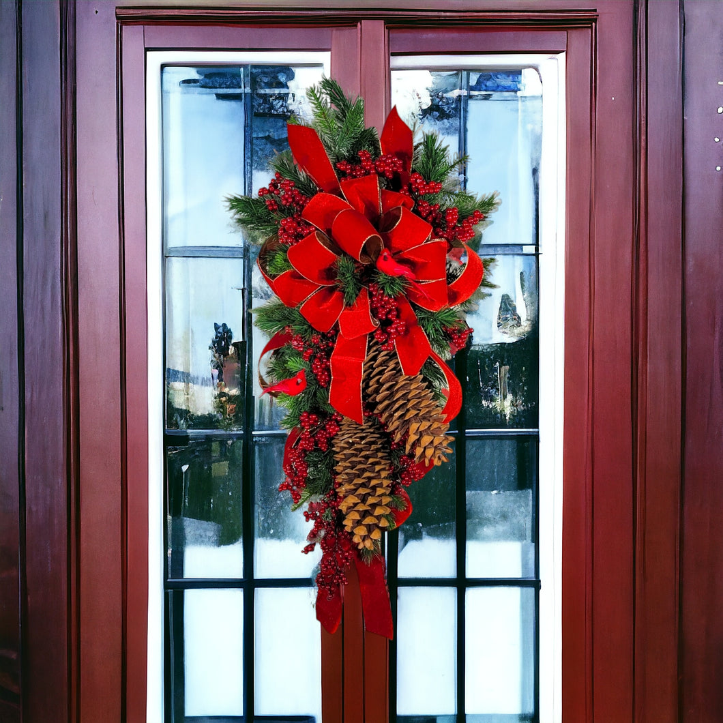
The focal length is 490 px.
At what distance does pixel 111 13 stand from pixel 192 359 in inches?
29.5

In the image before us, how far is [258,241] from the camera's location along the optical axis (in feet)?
3.03

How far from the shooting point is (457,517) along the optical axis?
111 centimetres

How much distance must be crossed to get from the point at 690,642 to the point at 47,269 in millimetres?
1594

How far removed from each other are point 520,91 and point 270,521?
1.11 m

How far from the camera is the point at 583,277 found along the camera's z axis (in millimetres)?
1057

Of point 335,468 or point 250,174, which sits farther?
point 250,174

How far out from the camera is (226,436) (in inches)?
43.3

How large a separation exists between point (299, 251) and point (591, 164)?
693 mm

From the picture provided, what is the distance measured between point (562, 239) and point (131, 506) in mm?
1105

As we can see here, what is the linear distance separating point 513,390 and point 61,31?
1245 mm

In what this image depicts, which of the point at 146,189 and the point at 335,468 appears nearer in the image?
the point at 335,468

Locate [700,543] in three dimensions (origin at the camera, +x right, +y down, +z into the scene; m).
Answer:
(0.73, 0.39, 1.05)

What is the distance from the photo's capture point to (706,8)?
103cm

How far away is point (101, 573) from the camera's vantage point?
1.05 meters

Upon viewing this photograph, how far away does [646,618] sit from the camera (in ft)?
3.43

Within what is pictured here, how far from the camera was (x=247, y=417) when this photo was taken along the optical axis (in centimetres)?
110

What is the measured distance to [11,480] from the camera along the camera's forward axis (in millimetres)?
1035

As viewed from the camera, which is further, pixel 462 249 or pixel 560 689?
pixel 560 689

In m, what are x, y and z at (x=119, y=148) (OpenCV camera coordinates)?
(-0.52, -0.46, 1.04)

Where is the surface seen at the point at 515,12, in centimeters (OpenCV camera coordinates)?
(32, -73, 102)
